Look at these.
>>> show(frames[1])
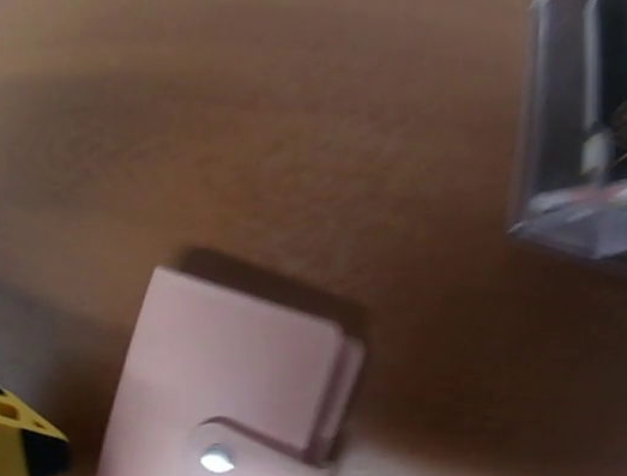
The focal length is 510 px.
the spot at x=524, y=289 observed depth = 16.0 cm.
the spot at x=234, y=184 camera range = 19.0 cm.
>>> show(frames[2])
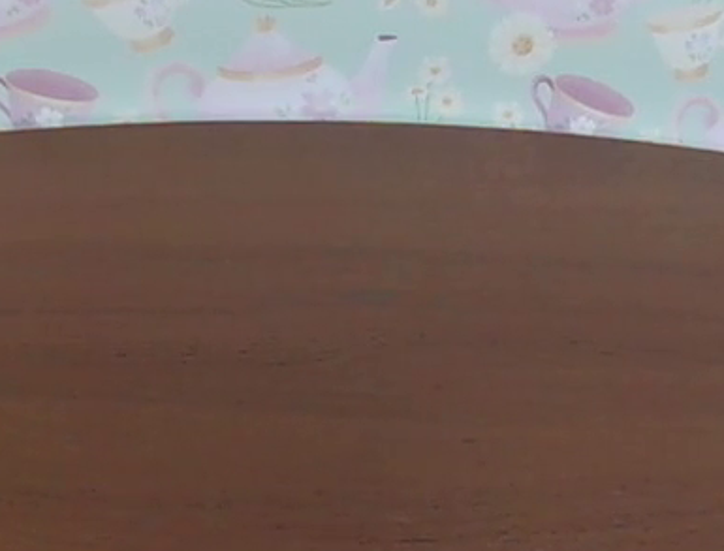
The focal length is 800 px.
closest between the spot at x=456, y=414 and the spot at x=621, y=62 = The spot at x=456, y=414.
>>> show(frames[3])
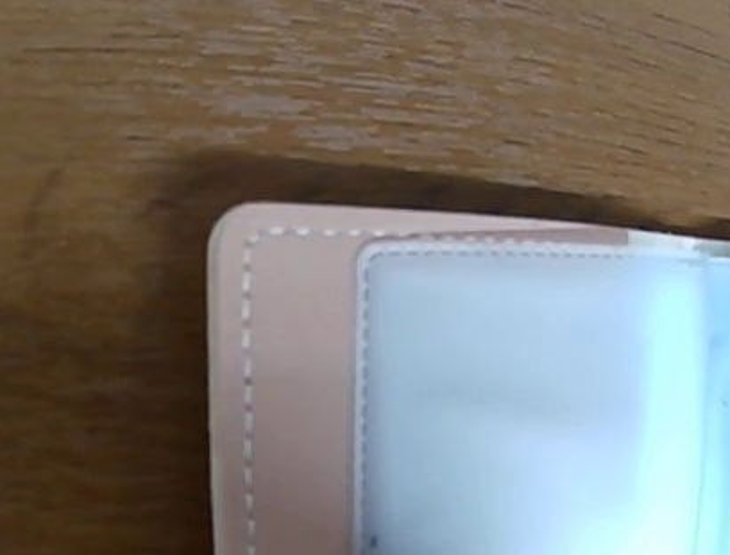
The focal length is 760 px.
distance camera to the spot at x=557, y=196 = 10.3 cm.
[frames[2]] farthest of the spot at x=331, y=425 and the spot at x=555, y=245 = The spot at x=555, y=245.
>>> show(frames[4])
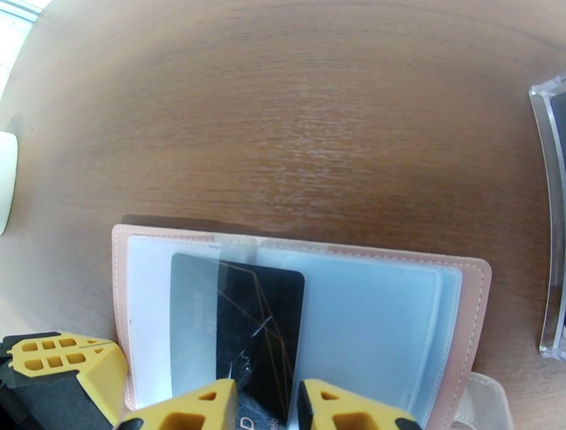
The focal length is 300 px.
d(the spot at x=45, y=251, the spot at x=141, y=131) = 12.4 cm.
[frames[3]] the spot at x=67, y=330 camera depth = 7.9 cm.
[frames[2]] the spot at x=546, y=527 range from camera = 21.7 cm.
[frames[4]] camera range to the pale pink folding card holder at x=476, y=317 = 8.4 cm.
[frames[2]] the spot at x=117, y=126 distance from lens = 38.9 cm.
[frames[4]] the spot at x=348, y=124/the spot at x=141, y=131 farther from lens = The spot at x=141, y=131.
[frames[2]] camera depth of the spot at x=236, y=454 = 23.1 cm.
